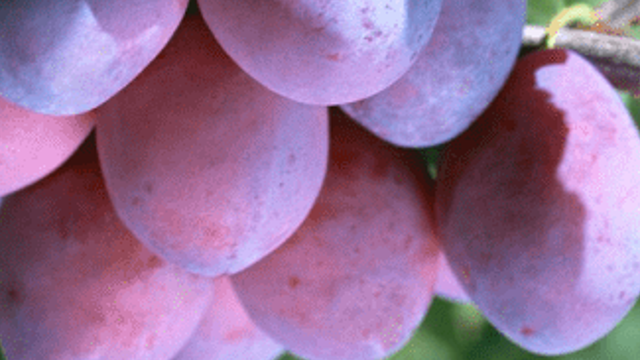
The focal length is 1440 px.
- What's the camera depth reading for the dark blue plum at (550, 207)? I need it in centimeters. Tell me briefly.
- The z-distance from the camera to the dark blue plum at (550, 207) is 24.2 cm.
